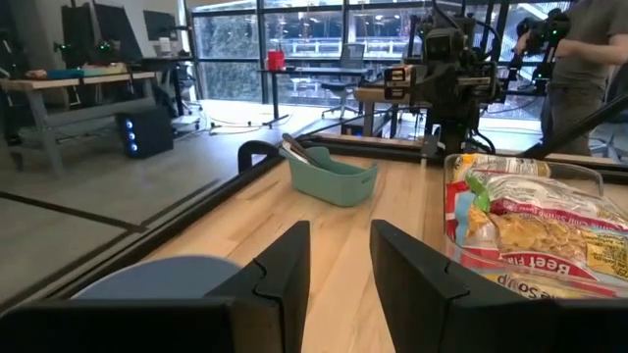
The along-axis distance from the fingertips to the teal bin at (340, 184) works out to 368 mm.
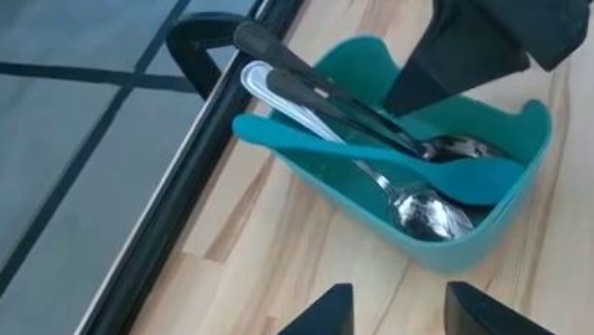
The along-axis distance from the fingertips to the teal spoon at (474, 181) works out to 176 mm.
